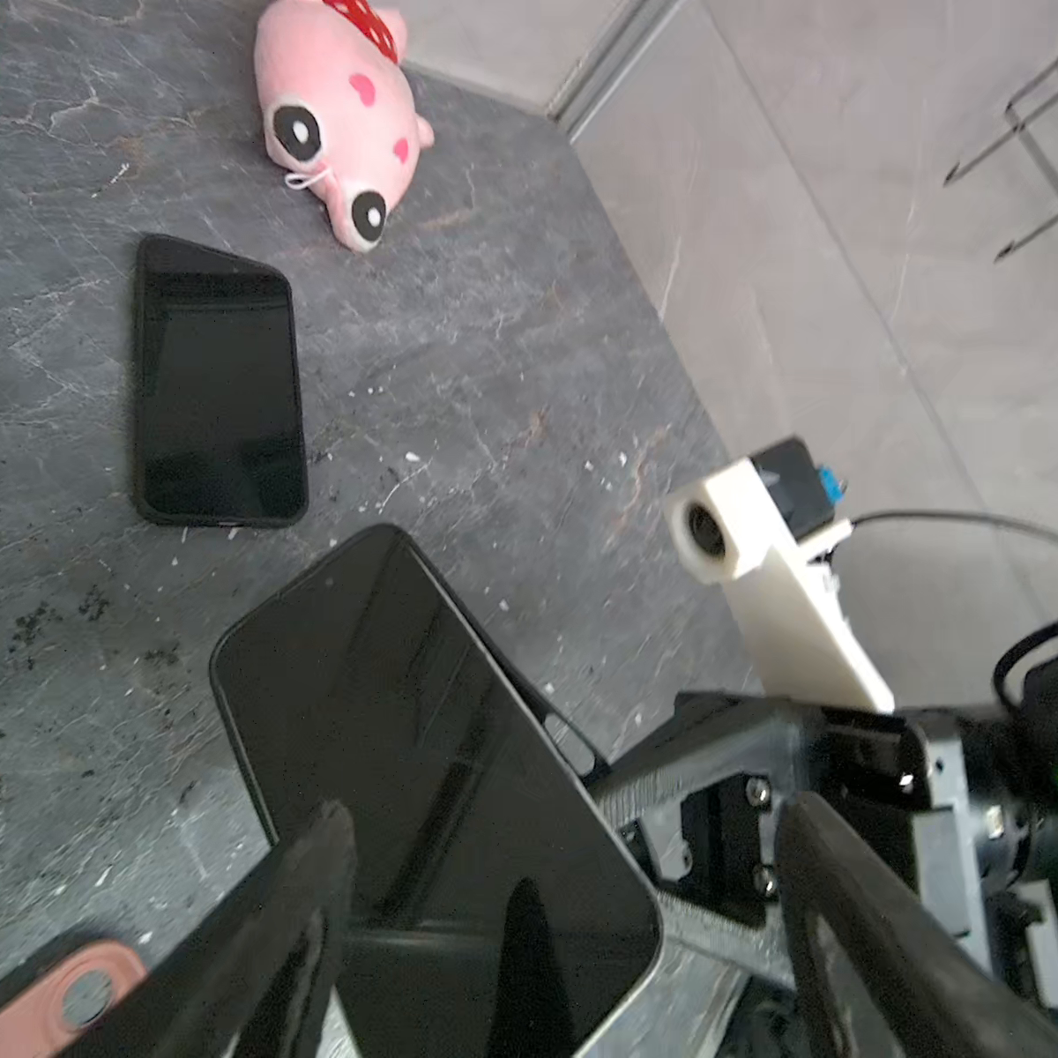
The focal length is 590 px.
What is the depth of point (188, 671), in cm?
25.3
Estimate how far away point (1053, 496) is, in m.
0.534
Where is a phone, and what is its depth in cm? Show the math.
Pixel: (219, 413)
Edges: (220, 251), (220, 524)
Apparent span = 524 - 251 = 273 px
Real span ~ 14.8 cm
Distance = focal length * real span / apparent span = 590 * 14.8 / 273 = 32.0 cm
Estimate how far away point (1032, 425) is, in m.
0.532
